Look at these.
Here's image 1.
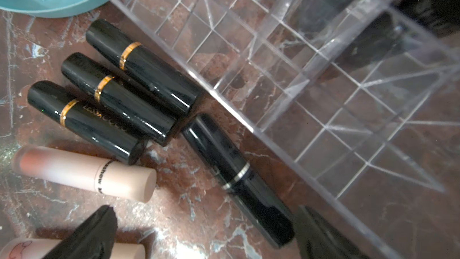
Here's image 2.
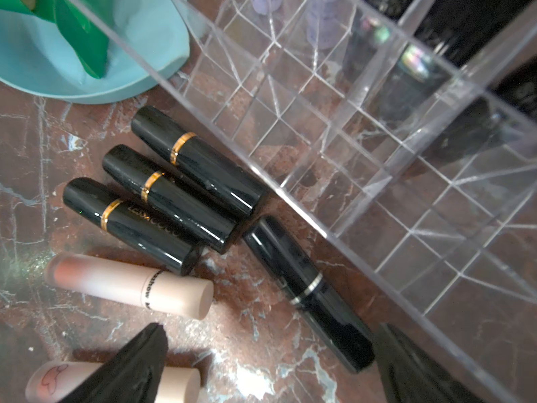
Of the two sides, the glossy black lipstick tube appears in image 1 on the left.
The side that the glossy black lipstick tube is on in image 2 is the left.
